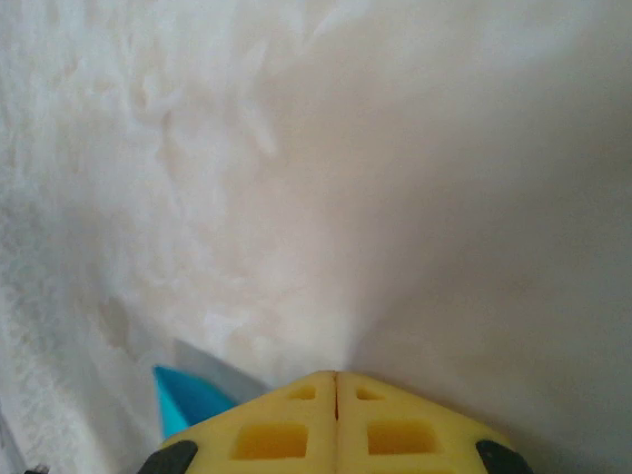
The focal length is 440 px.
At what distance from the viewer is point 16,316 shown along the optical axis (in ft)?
1.360

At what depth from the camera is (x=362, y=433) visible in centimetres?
6.7

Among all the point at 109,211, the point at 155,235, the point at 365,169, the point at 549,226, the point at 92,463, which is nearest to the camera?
the point at 549,226

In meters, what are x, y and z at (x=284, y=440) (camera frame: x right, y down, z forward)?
(-0.005, 0.034, 0.073)

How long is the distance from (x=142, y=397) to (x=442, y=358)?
0.528 ft

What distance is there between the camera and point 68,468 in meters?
0.345

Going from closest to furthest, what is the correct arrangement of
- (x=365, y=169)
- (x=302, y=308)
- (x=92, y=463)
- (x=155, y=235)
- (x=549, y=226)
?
1. (x=549, y=226)
2. (x=365, y=169)
3. (x=302, y=308)
4. (x=155, y=235)
5. (x=92, y=463)

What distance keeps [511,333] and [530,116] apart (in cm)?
3.3

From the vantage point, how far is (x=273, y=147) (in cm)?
10.2

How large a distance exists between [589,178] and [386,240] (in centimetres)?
3.6

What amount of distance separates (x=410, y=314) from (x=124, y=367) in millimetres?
171

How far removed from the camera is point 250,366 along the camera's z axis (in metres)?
0.124

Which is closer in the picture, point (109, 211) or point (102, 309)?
point (109, 211)

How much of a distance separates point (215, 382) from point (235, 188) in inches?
2.57

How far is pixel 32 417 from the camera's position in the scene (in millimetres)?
435

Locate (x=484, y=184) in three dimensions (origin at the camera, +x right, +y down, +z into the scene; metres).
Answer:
(0.026, -0.008, 0.066)

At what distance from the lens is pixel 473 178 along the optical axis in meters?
0.067

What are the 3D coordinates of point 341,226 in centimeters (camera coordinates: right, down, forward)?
(0.5, -0.2, 9.0)

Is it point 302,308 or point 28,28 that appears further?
point 28,28

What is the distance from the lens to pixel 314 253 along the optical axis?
0.097 m

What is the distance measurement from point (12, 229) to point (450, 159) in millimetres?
397

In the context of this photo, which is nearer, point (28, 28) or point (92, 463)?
point (28, 28)

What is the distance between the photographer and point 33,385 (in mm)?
401
